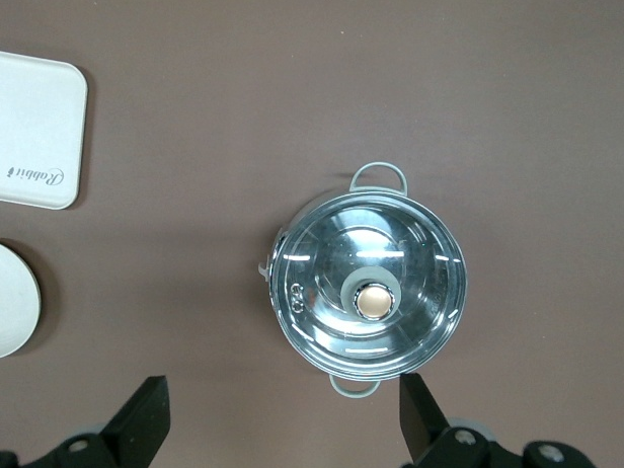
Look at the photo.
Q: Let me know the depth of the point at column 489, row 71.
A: 57.6cm
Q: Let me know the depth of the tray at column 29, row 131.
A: 59.1cm
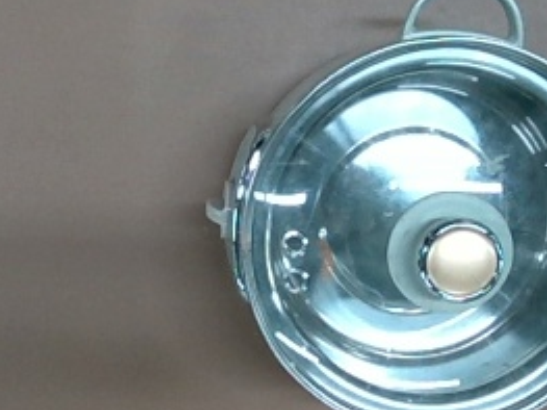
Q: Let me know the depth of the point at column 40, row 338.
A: 61.8cm
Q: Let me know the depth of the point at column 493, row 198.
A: 56.1cm
